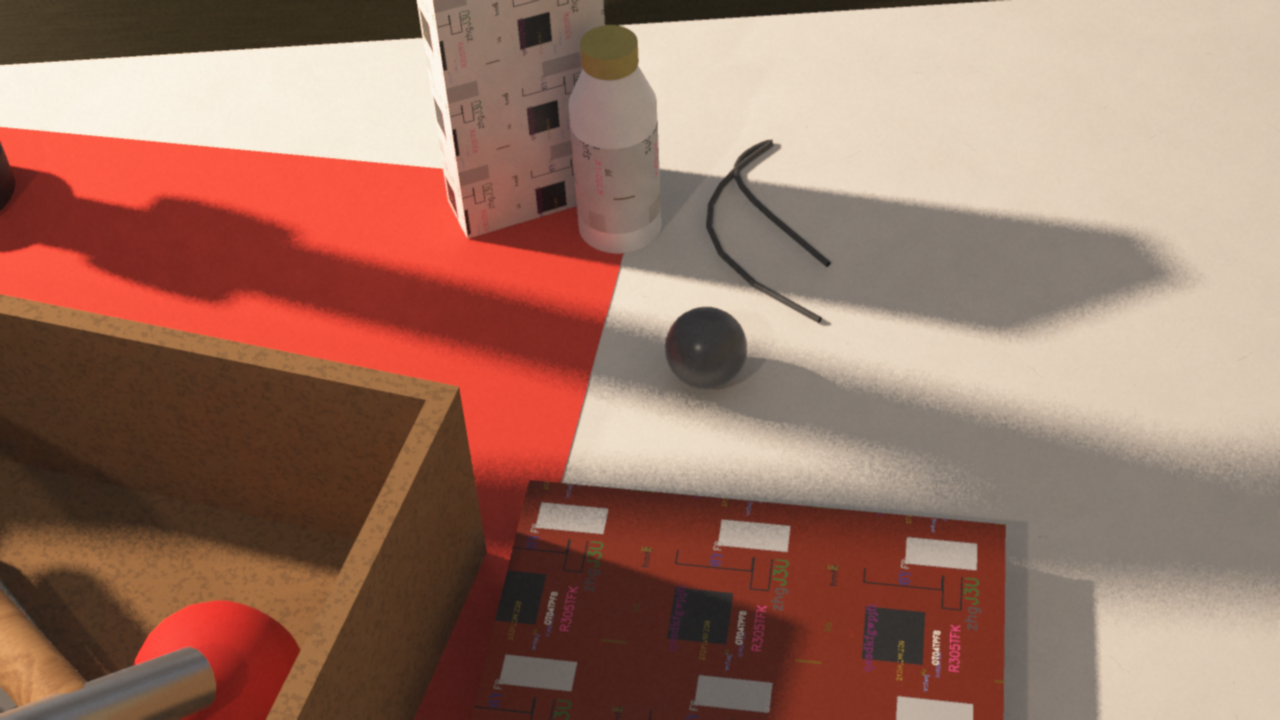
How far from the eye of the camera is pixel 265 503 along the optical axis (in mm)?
863

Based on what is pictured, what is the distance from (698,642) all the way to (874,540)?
99 mm

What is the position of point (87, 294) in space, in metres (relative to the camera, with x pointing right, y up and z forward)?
(-0.308, 0.037, 0.991)

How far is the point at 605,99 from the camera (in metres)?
0.926

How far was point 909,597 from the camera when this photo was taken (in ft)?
2.628

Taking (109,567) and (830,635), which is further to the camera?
(109,567)

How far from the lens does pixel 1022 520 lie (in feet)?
2.823

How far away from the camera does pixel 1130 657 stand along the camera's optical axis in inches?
31.71

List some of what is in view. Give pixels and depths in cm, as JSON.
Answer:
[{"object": "ball", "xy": [706, 347], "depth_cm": 89.5}]

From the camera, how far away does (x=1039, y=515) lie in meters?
0.862

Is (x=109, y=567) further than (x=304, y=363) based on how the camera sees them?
Yes

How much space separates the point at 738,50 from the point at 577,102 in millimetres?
215

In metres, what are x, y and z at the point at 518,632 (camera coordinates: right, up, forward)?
(-0.054, -0.122, 0.796)

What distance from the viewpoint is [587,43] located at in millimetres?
920

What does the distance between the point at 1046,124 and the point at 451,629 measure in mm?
485

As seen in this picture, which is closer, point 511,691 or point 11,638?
point 11,638

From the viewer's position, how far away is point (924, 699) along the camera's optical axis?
765 millimetres

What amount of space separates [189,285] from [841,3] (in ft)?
4.907
